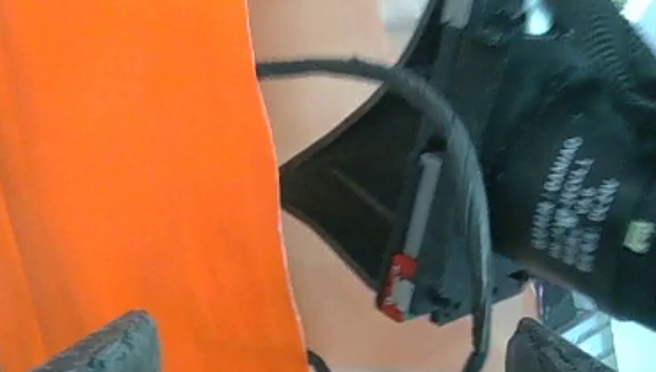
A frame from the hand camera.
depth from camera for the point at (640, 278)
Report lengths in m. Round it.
0.18
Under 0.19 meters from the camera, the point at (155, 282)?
No
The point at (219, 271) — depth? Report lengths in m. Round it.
0.25
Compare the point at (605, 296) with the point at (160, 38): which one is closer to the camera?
point at (605, 296)
